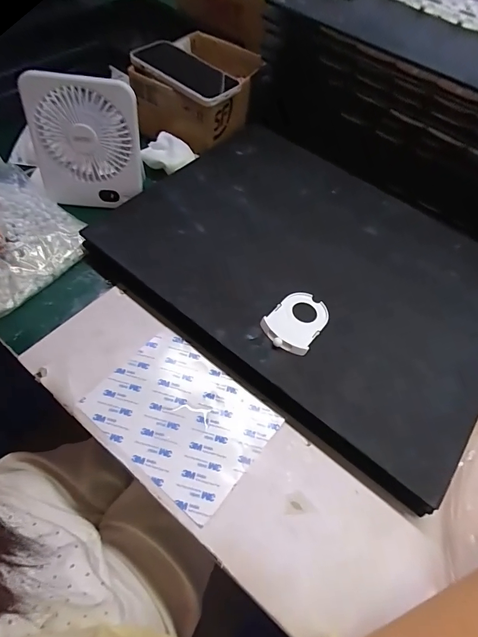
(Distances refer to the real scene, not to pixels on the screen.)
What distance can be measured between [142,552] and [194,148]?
2.004 feet

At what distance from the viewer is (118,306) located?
460 mm

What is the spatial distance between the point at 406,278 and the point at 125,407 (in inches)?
14.61

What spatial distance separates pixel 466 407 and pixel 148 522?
1.373 feet

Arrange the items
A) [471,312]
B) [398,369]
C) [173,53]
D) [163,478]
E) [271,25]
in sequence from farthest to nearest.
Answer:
[173,53]
[271,25]
[471,312]
[398,369]
[163,478]

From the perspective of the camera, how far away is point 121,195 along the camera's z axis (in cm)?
53.2

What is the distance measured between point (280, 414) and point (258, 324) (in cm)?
10.2

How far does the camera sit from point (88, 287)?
471mm

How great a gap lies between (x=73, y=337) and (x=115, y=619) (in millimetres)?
316

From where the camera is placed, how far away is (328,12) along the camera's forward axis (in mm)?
524

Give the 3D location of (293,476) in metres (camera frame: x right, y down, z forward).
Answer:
(0.054, 0.158, 0.374)

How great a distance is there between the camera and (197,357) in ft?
1.422

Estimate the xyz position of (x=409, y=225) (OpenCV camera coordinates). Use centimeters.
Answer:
(23.9, -12.9, 52.2)

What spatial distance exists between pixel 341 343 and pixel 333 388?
53 millimetres

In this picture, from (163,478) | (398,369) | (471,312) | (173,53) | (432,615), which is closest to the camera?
(432,615)

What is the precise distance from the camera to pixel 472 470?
0.377 m

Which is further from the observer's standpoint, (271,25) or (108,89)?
(271,25)

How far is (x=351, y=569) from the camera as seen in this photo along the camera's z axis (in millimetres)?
334

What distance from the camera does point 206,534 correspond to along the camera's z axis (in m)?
0.339

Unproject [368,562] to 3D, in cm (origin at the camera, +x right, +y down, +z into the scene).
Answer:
(11.8, 22.2, 33.9)

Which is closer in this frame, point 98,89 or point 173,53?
point 98,89

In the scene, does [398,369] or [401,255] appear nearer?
[398,369]

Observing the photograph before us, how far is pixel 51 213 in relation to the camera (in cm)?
51.0
